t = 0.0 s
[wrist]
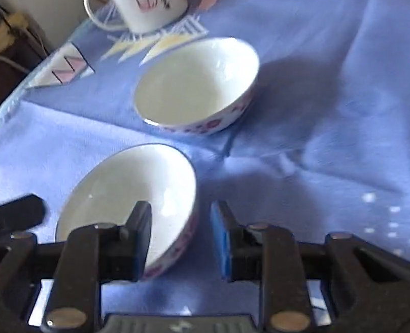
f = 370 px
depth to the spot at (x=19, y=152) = 0.349m
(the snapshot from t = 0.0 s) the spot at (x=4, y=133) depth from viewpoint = 0.383m
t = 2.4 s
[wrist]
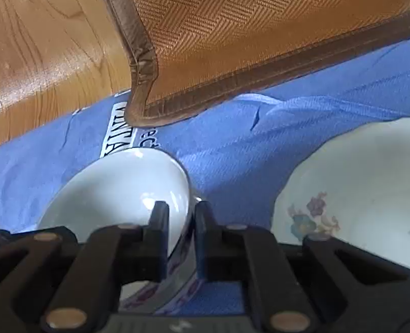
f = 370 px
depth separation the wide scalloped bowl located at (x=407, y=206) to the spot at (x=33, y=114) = 0.344m
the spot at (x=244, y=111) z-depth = 0.290m
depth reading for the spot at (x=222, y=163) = 0.246m
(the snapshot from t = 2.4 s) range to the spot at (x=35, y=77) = 0.500m
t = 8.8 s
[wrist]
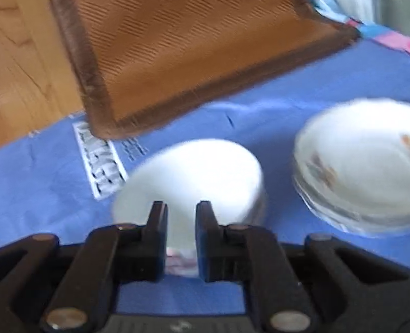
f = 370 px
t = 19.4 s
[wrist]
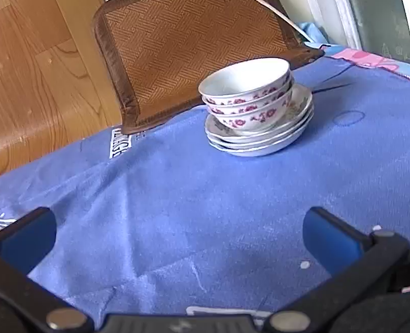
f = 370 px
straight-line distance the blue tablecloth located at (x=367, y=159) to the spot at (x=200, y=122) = 0.240m
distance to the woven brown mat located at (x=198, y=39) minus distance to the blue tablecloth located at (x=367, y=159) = 0.394m
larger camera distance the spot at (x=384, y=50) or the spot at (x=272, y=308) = the spot at (x=384, y=50)
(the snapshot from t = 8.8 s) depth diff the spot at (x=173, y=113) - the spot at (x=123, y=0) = -0.071m
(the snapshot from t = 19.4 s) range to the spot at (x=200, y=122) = 0.484m
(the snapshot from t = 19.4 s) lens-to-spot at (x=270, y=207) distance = 0.298m
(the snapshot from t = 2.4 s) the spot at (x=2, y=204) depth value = 0.336m
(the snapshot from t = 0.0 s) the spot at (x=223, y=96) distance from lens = 0.275m
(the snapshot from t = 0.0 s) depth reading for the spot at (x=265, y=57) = 0.300m
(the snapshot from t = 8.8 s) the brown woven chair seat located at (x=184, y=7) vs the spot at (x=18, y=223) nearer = the spot at (x=18, y=223)
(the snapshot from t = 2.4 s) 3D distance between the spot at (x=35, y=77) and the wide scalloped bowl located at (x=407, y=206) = 0.506m
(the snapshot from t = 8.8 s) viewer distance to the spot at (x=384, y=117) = 0.256m
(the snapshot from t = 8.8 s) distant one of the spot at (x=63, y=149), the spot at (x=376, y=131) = the spot at (x=63, y=149)
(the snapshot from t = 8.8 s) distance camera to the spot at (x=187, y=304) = 0.210m
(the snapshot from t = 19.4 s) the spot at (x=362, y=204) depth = 0.261m
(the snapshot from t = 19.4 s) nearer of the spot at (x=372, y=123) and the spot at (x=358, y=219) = the spot at (x=358, y=219)
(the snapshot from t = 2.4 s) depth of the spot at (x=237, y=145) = 0.252m
